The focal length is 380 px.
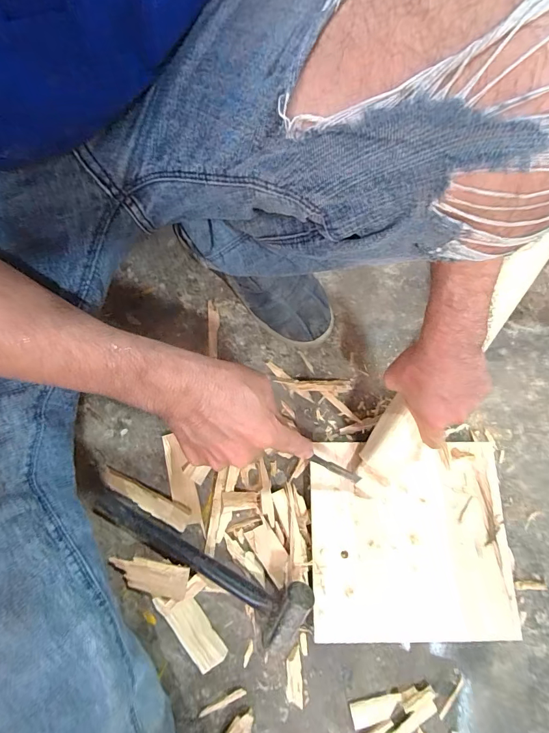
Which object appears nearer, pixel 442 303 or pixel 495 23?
pixel 495 23

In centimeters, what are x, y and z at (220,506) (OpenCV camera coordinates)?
(-6.8, 17.9, 47.9)

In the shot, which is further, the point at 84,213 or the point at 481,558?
the point at 481,558

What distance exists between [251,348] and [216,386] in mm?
248

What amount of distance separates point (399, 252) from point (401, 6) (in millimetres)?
114

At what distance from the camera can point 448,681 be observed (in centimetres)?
44.3

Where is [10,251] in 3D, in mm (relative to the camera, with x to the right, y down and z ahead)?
(-217, -94, 309)

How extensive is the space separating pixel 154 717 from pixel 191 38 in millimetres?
582

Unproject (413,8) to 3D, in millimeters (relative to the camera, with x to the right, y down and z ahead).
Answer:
(60, -154, 162)

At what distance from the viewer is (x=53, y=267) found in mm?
319

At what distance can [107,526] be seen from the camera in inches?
19.04

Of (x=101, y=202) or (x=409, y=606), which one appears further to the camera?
(x=409, y=606)

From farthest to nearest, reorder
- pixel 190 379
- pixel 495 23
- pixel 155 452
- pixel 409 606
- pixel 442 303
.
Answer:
pixel 155 452
pixel 409 606
pixel 442 303
pixel 190 379
pixel 495 23

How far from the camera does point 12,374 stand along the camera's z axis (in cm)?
27.1

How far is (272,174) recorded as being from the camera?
22.1 cm

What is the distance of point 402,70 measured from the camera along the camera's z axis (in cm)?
16.5

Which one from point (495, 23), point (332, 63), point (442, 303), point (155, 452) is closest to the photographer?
point (495, 23)

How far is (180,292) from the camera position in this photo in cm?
57.1

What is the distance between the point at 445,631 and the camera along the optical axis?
0.43 m

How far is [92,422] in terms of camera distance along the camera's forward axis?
515 mm

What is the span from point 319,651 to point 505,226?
49.1 cm

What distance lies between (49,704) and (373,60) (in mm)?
497

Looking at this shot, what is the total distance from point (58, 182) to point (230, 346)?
295mm
